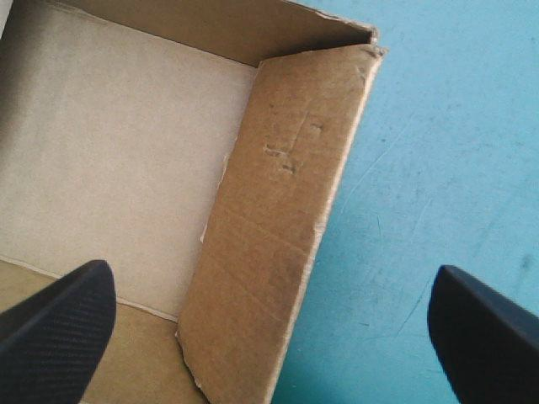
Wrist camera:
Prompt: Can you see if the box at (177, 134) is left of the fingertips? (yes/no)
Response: yes

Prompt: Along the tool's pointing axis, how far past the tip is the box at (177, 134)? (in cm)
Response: 17.1

